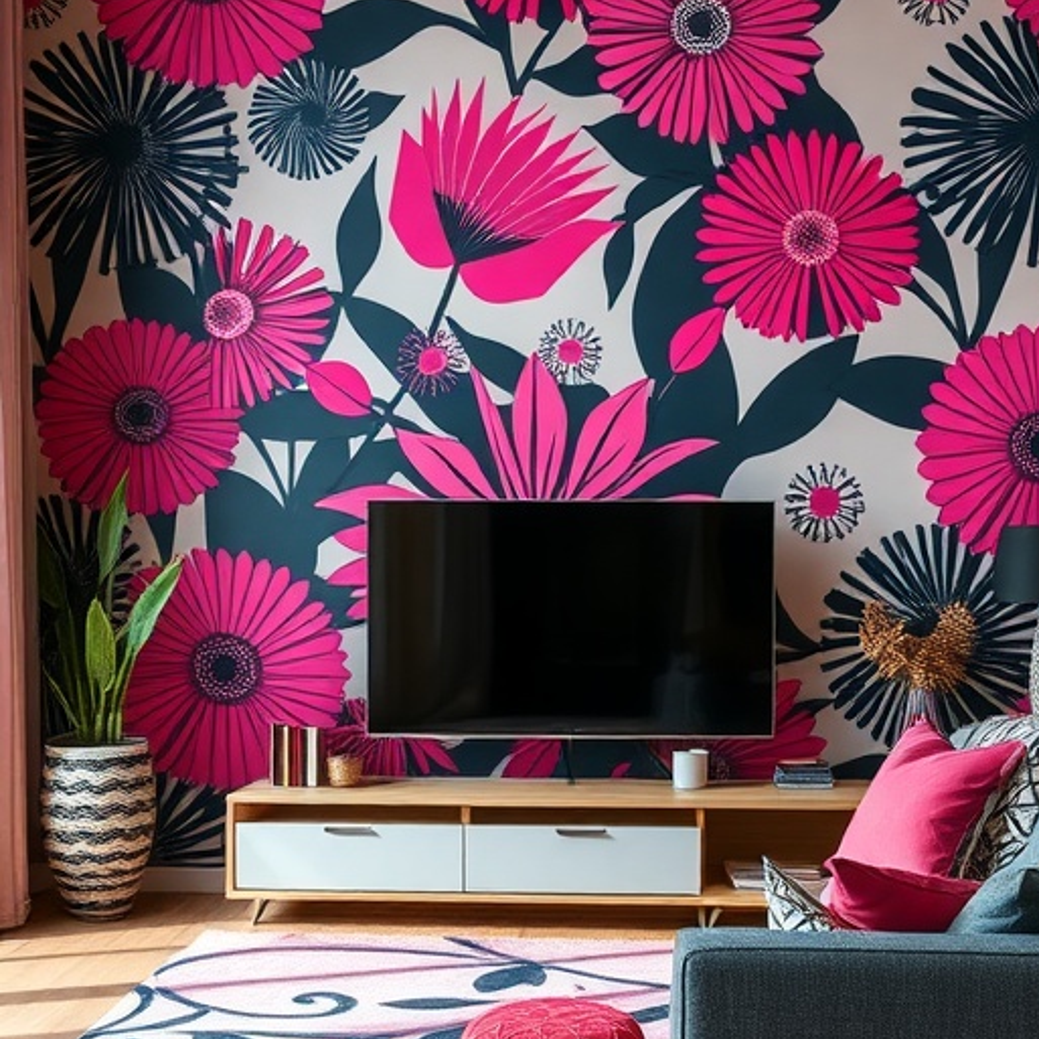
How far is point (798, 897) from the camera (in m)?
2.646
